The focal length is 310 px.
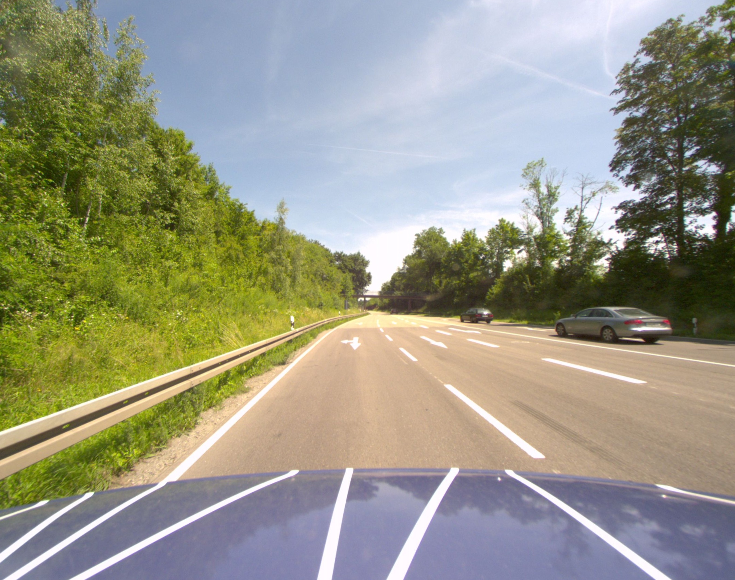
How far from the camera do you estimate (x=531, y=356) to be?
34.9 feet

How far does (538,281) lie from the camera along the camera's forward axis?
3677 cm

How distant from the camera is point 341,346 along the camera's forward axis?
548 inches

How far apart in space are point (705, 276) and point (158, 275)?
1163 inches

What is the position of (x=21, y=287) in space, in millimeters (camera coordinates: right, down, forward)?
(-7783, -60, 6566)

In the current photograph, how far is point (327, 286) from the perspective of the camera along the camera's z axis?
67062mm

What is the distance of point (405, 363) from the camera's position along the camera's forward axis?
9396 millimetres

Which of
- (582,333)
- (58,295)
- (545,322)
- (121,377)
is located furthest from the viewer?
(545,322)

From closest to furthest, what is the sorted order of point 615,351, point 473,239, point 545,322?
point 615,351 → point 545,322 → point 473,239

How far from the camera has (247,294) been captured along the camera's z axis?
21.5 metres

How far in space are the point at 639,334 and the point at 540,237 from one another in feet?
98.8

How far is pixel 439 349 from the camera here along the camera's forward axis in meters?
12.5

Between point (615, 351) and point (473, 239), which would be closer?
point (615, 351)

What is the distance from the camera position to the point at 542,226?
38.0 metres

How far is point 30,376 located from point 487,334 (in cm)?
1865

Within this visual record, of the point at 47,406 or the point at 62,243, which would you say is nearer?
the point at 47,406

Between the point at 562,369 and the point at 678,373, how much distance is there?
87.1 inches

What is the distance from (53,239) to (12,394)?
6.51 meters

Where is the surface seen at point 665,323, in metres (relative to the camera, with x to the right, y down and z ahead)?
(9.80, 1.15, 10.83)

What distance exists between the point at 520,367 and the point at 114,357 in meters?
10.1

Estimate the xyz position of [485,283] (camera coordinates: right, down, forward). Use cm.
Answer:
(1875, -85, 5136)

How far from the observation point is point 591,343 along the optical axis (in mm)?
14044

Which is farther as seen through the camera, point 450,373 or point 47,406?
point 450,373
